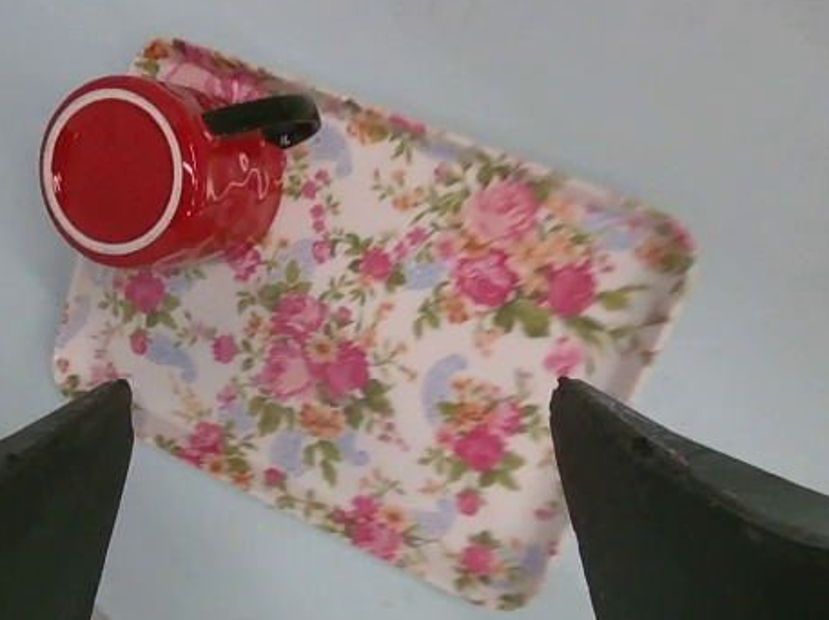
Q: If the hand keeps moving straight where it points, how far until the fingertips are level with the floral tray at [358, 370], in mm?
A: 132 mm
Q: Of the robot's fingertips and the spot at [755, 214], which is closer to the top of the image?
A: the spot at [755, 214]
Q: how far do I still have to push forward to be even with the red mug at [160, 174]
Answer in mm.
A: 149 mm
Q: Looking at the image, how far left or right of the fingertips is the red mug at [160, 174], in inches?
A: 3.0 in to the left
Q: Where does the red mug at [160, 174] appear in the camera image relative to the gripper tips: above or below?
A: above
